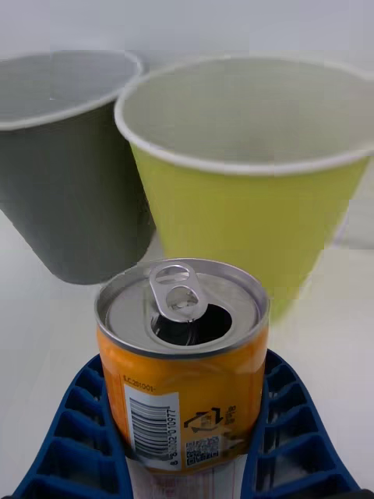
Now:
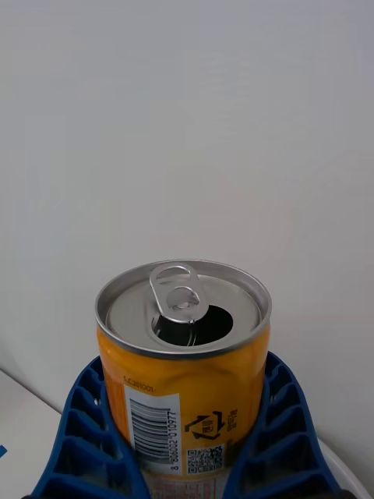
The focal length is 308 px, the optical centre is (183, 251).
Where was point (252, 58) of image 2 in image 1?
out of view
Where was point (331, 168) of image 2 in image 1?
out of view
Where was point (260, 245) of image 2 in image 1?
out of view
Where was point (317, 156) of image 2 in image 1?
out of view
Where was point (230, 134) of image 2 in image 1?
out of view
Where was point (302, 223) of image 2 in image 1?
out of view
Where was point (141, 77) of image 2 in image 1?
out of view
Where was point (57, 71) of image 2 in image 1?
out of view
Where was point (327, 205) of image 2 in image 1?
out of view
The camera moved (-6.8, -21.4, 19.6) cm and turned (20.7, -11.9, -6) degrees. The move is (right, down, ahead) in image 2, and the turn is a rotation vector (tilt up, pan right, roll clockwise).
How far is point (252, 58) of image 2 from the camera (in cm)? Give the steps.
Same point in image 1: out of view, so can't triangulate
Depth by eye: about 21.8 cm
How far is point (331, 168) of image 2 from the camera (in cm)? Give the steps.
Same point in image 1: out of view, so can't triangulate
Depth by eye: about 22.2 cm
